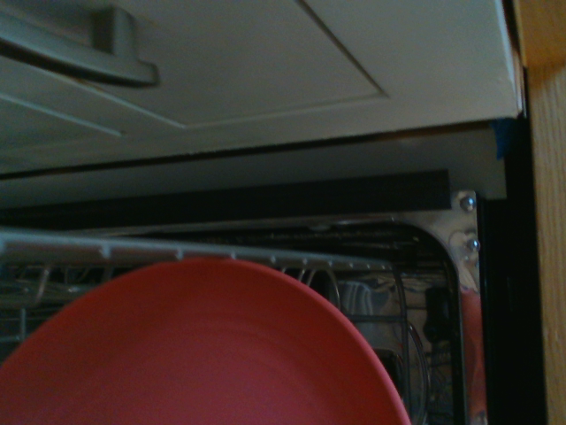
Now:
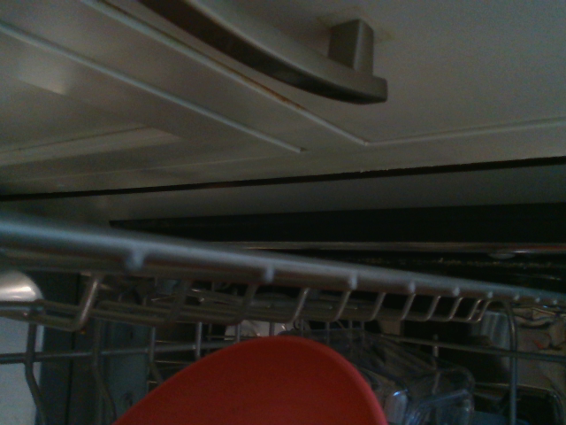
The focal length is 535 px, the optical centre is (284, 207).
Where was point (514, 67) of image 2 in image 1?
[278, 57]
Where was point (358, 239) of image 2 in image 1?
[196, 219]
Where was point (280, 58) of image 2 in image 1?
[21, 44]
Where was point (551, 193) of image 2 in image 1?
[355, 169]
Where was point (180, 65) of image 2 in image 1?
out of view
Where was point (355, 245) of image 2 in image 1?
[194, 225]
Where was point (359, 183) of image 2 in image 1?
[193, 165]
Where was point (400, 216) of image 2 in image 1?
[232, 195]
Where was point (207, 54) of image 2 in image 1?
out of view
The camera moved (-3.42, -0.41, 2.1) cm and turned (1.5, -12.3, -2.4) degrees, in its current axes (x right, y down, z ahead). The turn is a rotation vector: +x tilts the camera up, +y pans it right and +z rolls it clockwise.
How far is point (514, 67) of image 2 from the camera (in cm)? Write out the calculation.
Same point in image 1: (278, 57)
Lens distortion: small
With the camera's turn undone = (278, 57) rotated by (-1.5, 12.3, 2.4) degrees = (400, 71)
Parallax in x = 400 − 514 = -114 px
Pixels from centre = 400 − 284 = 116 px
Depth = (focal length × move right − pixels from centre × move ahead) / parallax = (535 × (-3.42) − 116 × 2.1) / (-114) = (-1829.7 − 243.6) / (-114) = -2073.3 / (-114) = 18.2 cm
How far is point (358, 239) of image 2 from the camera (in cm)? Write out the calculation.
Same point in image 1: (196, 219)
Lens distortion: small
With the camera's turn undone = (196, 219) rotated by (-1.5, 12.3, 2.4) degrees = (311, 232)
Parallax in x = 311 − 358 = -47 px
Pixels from centre = 311 − 284 = 27 px
Depth = (focal length × move right − pixels from centre × move ahead) / parallax = (535 × (-3.42) − 27 × 2.1) / (-47) = (-1829.7 − 56.7) / (-47) = -1886.4 / (-47) = 40.1 cm
